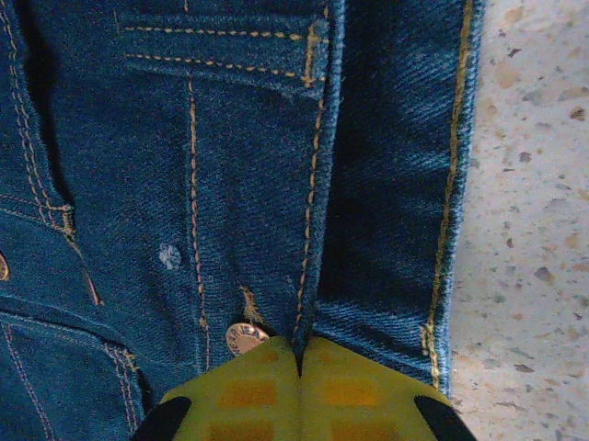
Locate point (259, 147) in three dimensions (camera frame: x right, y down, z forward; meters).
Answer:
(-0.009, -0.018, 0.087)

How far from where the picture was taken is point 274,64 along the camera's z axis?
7.9 centimetres

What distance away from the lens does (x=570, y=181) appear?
0.225 ft

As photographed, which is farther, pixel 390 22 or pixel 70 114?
pixel 70 114

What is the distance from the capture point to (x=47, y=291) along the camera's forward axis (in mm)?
152

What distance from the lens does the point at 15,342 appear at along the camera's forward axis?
0.601 ft

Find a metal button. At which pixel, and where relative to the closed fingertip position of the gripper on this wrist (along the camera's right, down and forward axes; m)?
[241, 336], offset (-0.017, -0.002, 0.010)

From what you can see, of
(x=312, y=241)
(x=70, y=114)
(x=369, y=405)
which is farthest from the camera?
(x=70, y=114)

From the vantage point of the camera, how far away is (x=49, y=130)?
0.388 ft

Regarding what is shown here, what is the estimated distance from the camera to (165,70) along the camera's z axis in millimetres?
94

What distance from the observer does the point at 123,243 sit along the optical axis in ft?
0.381

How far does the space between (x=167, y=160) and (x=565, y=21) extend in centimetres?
9.3

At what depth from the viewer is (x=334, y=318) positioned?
9.3cm

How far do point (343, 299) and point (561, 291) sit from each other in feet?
0.154

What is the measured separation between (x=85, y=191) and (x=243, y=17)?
0.079 m

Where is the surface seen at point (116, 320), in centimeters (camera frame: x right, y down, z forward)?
(-6.6, 3.6, 13.3)

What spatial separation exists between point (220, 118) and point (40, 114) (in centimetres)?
7.1
